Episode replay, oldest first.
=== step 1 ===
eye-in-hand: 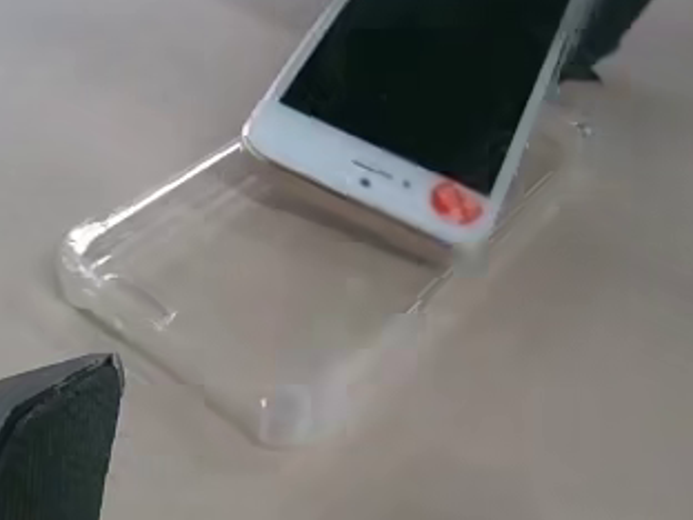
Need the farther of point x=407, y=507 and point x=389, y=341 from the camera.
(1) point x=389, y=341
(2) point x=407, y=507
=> (1)
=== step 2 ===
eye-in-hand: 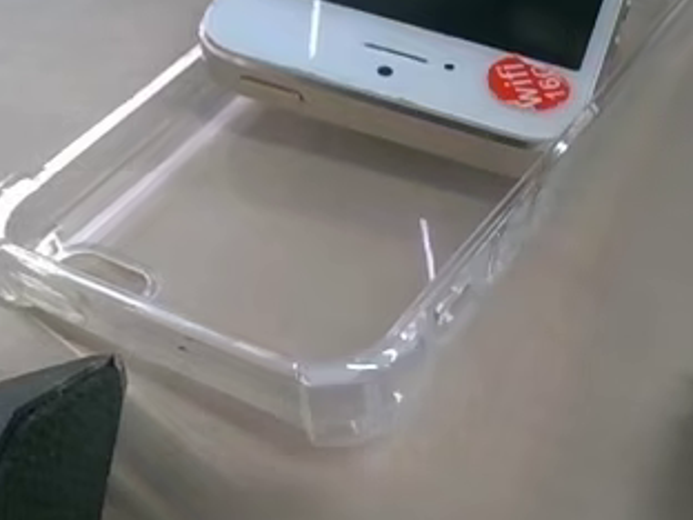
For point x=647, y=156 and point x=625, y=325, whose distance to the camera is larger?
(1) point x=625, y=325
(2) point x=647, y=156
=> (2)
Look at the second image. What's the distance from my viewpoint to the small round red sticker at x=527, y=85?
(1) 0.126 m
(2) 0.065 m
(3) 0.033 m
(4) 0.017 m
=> (1)
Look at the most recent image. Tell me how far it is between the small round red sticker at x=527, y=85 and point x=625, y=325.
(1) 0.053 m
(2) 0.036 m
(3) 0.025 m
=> (2)
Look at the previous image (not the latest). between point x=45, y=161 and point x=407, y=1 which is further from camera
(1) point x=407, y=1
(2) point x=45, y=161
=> (1)
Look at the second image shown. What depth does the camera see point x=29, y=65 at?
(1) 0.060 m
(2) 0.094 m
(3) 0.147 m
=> (3)
